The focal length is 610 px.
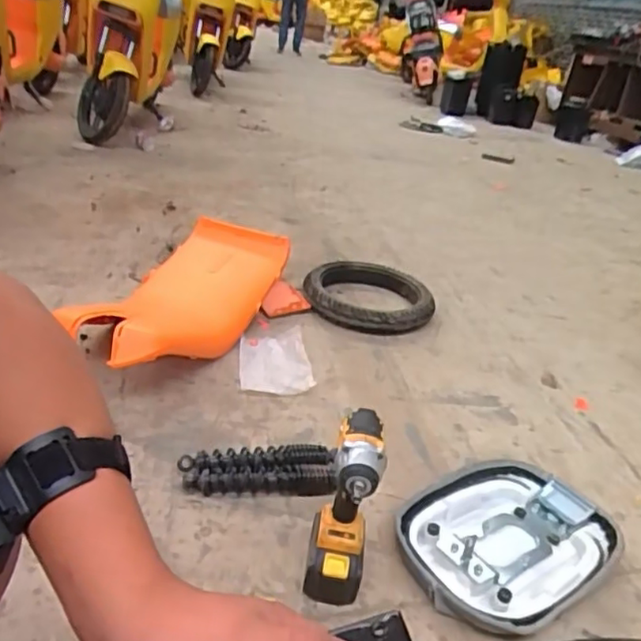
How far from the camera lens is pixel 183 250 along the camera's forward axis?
1654 mm

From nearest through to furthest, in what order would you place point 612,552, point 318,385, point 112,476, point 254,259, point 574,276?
point 112,476 → point 612,552 → point 318,385 → point 254,259 → point 574,276

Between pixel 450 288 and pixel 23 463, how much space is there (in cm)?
176.4

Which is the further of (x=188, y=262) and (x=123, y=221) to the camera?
(x=123, y=221)

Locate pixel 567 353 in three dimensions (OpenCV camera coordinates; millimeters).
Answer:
(668, 91, 1667)

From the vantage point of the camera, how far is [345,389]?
54.02 inches

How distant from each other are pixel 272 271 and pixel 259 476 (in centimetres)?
69.5

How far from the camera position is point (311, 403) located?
1.30m

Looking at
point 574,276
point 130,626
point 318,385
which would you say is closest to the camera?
point 130,626

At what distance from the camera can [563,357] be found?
1.65m

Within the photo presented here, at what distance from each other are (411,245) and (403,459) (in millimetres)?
1198

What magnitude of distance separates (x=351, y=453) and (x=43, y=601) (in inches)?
17.92

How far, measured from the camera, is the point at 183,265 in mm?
1615

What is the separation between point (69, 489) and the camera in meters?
0.33

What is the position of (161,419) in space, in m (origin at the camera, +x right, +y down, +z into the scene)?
(-0.305, 0.189, 1.146)

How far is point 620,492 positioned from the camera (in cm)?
117.8

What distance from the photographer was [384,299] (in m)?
1.85

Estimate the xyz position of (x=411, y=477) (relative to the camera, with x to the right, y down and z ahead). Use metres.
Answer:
(0.165, 0.287, 1.102)

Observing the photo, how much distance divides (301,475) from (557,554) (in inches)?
17.35

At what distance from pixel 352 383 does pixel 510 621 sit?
2.139ft

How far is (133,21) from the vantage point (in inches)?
98.68

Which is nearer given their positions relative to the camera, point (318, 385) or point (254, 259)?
point (318, 385)

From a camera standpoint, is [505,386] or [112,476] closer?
[112,476]
